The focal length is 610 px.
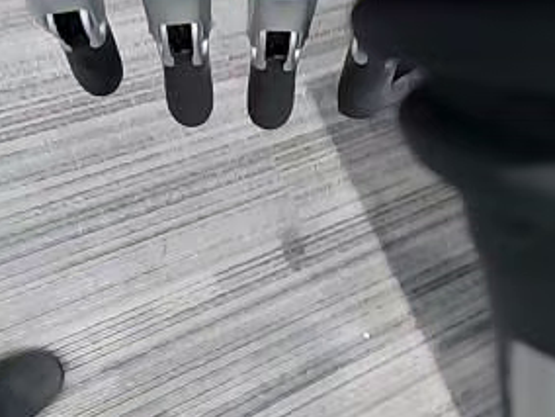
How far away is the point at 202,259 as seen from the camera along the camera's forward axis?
0.665 m

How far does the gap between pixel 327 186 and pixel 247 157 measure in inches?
4.12

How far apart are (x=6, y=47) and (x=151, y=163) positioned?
0.193m

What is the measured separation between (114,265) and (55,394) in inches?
5.41

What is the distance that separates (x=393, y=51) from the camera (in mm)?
73

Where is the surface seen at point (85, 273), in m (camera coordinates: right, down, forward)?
(-0.199, 0.068, 0.621)

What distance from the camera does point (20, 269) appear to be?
1.978 ft

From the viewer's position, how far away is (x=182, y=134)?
0.680 metres

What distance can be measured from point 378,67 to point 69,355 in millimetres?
540

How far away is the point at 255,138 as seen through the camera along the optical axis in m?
0.710

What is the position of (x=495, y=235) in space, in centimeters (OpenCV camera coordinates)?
(2.3, 0.3, 6.5)

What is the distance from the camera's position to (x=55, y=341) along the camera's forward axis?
601 millimetres

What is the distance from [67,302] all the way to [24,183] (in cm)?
13.1

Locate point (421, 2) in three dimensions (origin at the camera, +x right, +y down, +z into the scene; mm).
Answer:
(14, -20, 62)

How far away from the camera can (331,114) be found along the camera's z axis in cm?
75.1

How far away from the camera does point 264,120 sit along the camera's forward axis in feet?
0.693

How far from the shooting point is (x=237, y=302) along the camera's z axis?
672 mm

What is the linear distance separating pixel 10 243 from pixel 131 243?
0.120 metres
